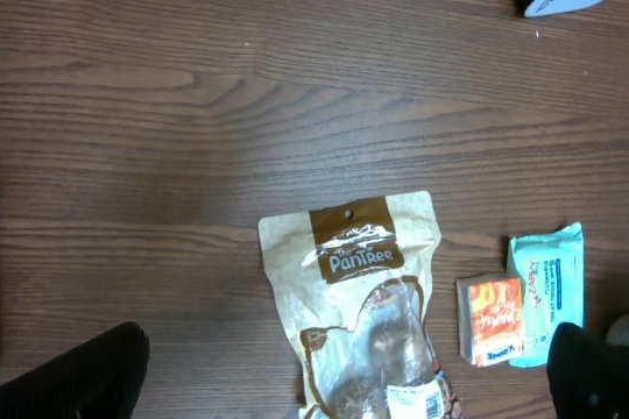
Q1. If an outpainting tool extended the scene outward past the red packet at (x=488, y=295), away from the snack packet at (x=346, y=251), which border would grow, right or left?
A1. Right

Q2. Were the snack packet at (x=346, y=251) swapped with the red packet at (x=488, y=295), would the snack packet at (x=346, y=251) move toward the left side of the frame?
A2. No

